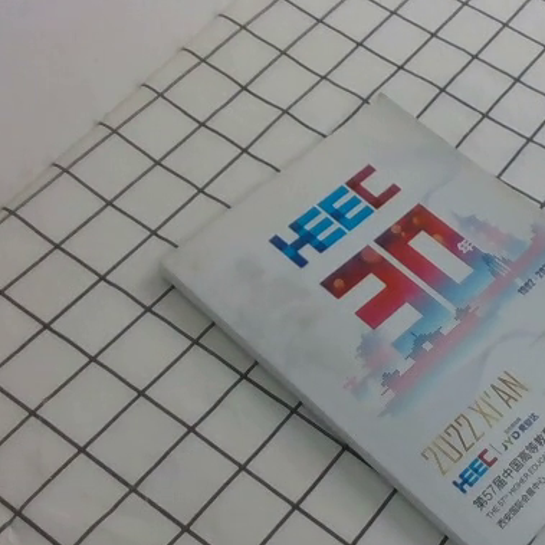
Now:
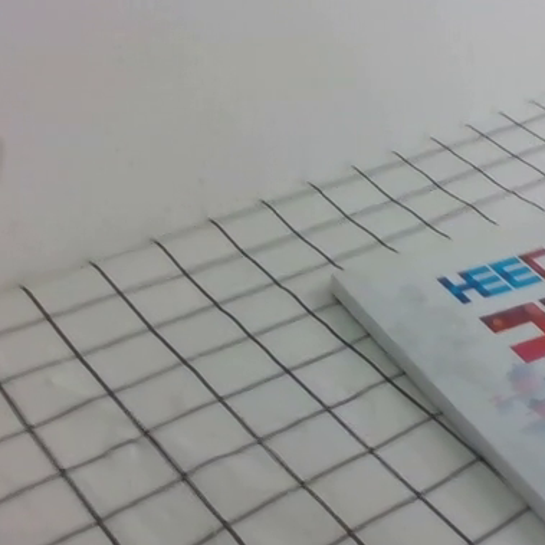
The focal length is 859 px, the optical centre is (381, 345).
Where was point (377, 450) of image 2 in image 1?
[248, 465]
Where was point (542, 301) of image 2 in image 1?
[378, 241]
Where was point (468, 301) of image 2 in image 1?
[305, 262]
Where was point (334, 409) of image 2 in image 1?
[197, 427]
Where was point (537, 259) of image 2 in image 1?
[364, 183]
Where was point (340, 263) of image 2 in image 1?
[164, 233]
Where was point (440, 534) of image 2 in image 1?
[321, 544]
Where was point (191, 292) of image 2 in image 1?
[15, 317]
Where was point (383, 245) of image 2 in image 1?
[204, 194]
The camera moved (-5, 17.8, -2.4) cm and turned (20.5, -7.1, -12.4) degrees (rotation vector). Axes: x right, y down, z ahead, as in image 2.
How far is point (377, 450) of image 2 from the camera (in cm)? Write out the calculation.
Same point in image 1: (248, 465)
Lens distortion: small
Corrected for the turn = (248, 465) rotated by (-20.5, 7.1, 12.4) degrees = (286, 779)
Disparity in y = 779 - 450 = 329 px
Pixels from centre = 779 - 345 = 434 px
Depth = (focal length · move down - pixels from centre · move ahead) / disparity = (859 · 17.8 - 434 · (-2.4)) / 329 = (15290.2 - (-1041.6)) / 329 = 16331.8 / 329 = 49.6 cm
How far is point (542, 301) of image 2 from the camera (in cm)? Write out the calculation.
Same point in image 1: (378, 241)
Lens distortion: small
Corrected for the turn = (378, 241) rotated by (-20.5, 7.1, 12.4) degrees = (475, 565)
Disparity in y = 565 - 301 = 264 px
Pixels from centre = 565 - 345 = 220 px
Depth = (focal length · move down - pixels from centre · move ahead) / disparity = (859 · 17.8 - 220 · (-2.4)) / 264 = (15290.2 - (-528)) / 264 = 15818.2 / 264 = 59.9 cm
